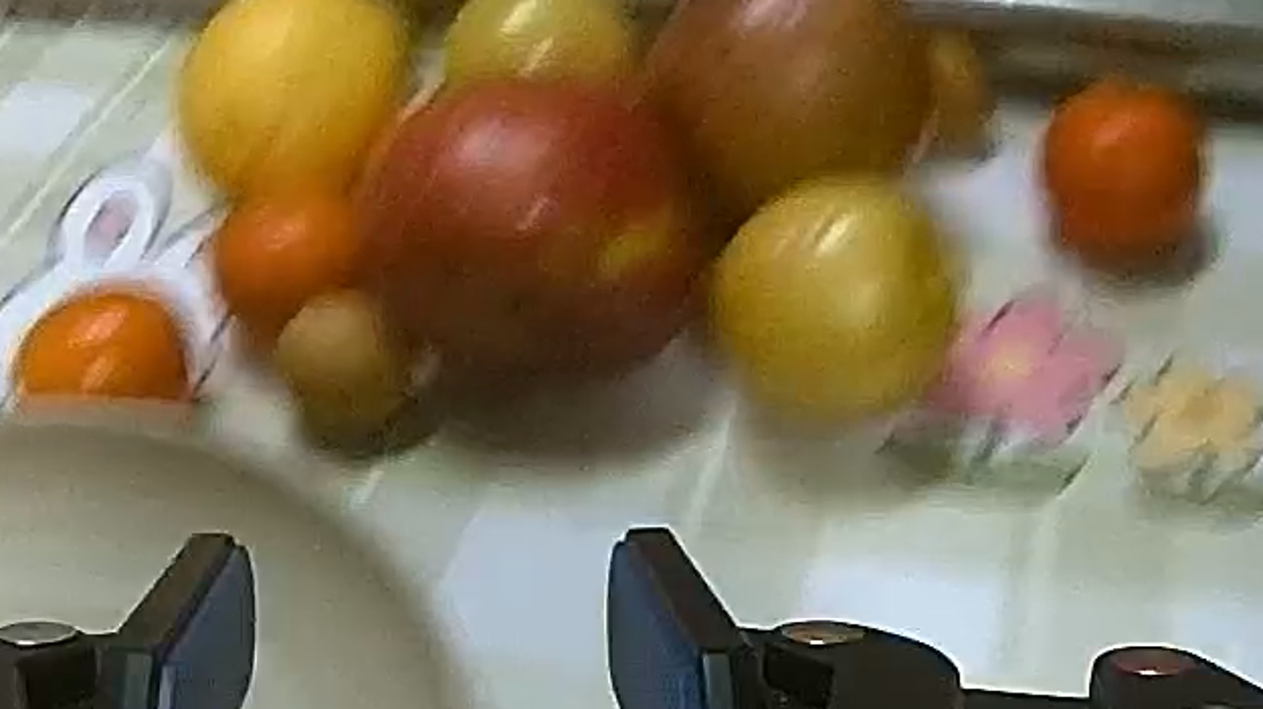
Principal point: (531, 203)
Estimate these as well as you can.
What is the camera-relative position of the large oval lemon, in cm, with the axes x right, y up, z forward?
-3.6, 3.5, 38.2
